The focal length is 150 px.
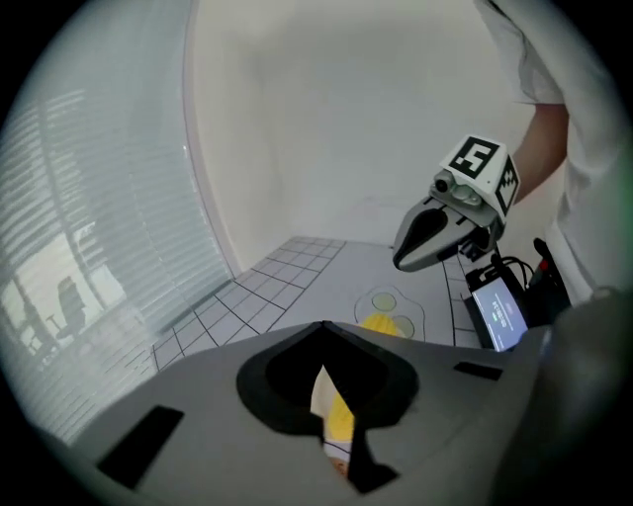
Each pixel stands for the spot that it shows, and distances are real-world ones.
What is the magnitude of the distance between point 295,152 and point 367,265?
43.7 cm

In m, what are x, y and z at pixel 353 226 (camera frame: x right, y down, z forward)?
(0.118, -0.082, 0.481)

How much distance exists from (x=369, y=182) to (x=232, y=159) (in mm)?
397

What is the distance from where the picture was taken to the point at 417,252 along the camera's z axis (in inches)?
5.81

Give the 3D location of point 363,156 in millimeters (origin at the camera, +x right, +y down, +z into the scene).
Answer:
(128, -268, 368)

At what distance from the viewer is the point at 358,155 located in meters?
0.373

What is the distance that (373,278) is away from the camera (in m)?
0.335

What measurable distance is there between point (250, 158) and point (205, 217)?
231 millimetres

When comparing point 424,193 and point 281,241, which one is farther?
point 281,241

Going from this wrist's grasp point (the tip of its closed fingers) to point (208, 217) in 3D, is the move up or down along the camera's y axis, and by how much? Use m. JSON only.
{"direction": "up", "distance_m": 0.141}

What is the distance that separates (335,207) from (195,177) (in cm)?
41.2

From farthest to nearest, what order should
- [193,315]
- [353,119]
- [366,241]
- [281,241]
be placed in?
[281,241]
[366,241]
[353,119]
[193,315]

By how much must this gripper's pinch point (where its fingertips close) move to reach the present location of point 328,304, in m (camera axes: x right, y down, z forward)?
(0.014, 0.052, 0.175)

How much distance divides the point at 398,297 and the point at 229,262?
0.438 m

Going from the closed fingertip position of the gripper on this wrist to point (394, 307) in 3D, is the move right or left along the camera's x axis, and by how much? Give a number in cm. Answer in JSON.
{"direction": "right", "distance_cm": 13.4}

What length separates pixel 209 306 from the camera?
0.310 meters

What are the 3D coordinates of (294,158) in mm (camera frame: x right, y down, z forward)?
(-82, -325, 468)

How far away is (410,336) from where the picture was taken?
0.634 feet

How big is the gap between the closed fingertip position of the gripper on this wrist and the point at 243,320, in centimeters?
24.2

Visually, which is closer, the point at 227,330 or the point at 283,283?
the point at 227,330

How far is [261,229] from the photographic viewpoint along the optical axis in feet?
1.574

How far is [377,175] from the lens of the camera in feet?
1.226

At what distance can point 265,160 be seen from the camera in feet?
1.464

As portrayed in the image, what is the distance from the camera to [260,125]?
1.297ft

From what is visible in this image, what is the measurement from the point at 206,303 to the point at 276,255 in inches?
10.30

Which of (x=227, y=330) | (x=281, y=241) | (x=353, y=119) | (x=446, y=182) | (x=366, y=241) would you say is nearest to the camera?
(x=446, y=182)
